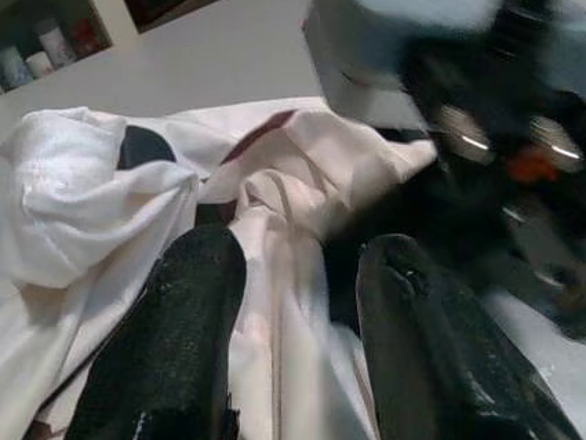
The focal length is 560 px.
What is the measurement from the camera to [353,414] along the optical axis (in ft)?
0.482

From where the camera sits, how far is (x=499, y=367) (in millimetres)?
67

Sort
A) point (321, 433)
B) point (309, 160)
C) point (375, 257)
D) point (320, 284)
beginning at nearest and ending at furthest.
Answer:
point (375, 257) → point (321, 433) → point (320, 284) → point (309, 160)

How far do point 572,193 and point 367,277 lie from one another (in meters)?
0.069

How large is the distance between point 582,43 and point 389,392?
0.272 ft

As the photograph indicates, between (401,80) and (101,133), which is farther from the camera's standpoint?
(101,133)

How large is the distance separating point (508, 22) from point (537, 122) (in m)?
0.022

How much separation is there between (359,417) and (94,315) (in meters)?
0.095

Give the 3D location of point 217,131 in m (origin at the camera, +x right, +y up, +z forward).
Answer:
(-0.041, 0.047, 0.299)

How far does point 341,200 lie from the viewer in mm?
216

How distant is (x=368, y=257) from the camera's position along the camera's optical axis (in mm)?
96

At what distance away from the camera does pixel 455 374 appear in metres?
0.065

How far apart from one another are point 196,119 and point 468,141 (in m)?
0.218

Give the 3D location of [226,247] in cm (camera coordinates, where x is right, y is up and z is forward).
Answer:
(-1.1, -0.4, 8.8)

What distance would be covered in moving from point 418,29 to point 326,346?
3.54 inches

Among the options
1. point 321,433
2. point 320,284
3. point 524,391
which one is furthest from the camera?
point 320,284

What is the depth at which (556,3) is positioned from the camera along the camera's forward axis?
0.117 metres

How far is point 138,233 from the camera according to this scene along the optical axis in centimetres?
18.8

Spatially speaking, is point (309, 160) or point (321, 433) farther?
point (309, 160)

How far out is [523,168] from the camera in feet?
0.425

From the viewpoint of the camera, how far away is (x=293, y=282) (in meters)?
0.200

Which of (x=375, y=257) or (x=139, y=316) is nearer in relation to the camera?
(x=139, y=316)

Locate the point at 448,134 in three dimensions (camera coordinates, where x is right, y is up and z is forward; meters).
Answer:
(0.033, 0.018, 0.120)
